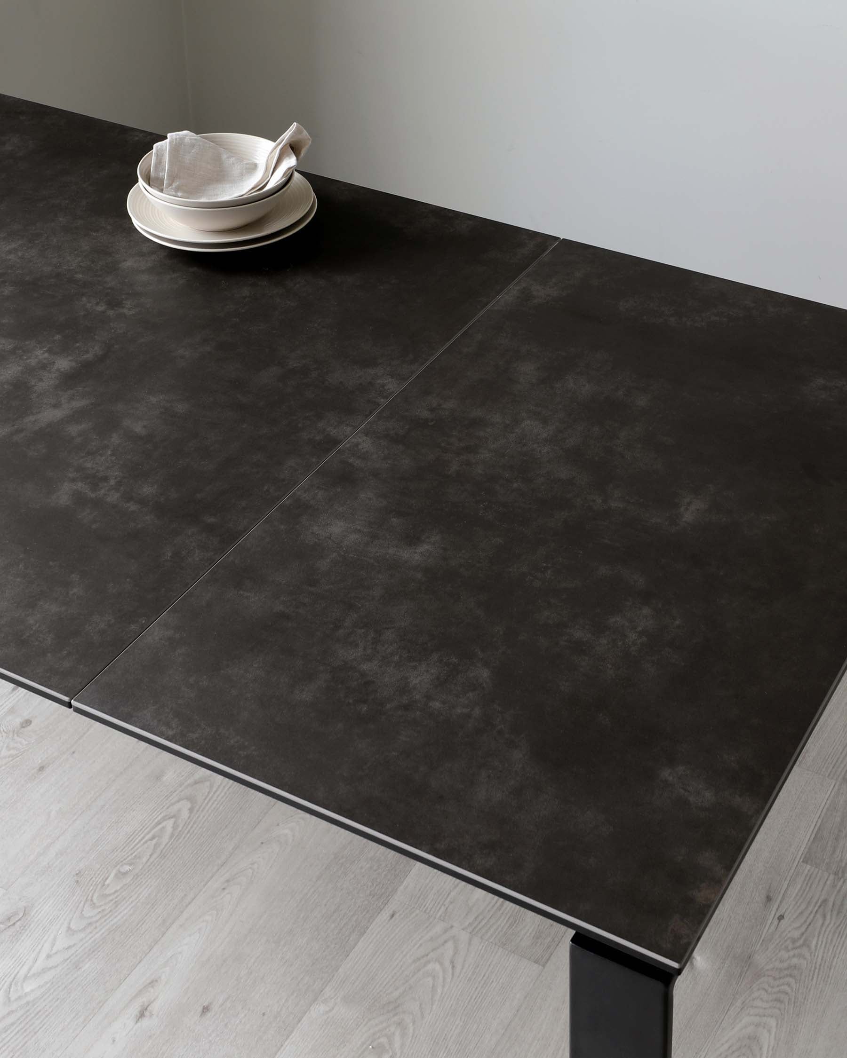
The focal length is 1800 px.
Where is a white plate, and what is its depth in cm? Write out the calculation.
Position in the image: (232, 244)
Opposite edges: (137, 230), (310, 219)
Size in the image = √((310 - 137)² + (230 - 219)²) = 173 px
True size ≈ 24.5 cm
Depth = focal length · true size / size in the image = 1800 · 24.5 / 173 = 254.9 cm
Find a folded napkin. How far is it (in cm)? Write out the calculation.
Position in the image: (220, 166)
Opposite edges: (150, 172), (305, 151)
Size in the image = √((305 - 150)² + (172 - 151)²) = 156 px
True size ≈ 22.1 cm
Depth = focal length · true size / size in the image = 1800 · 22.1 / 156 = 255.0 cm
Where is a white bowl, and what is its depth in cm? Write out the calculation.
Position in the image: (234, 147)
Opposite edges: (142, 187), (289, 170)
Size in the image = √((289 - 142)² + (187 - 170)²) = 148 px
True size ≈ 21.9 cm
Depth = focal length · true size / size in the image = 1800 · 21.9 / 148 = 266.4 cm
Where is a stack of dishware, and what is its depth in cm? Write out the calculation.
Position in the image: (223, 213)
Opposite edges: (130, 215), (315, 198)
Size in the image = √((315 - 130)² + (215 - 198)²) = 186 px
True size ≈ 26.3 cm
Depth = focal length · true size / size in the image = 1800 · 26.3 / 186 = 254.5 cm
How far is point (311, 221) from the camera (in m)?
2.65
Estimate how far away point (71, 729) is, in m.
3.08
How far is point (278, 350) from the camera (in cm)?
238.1
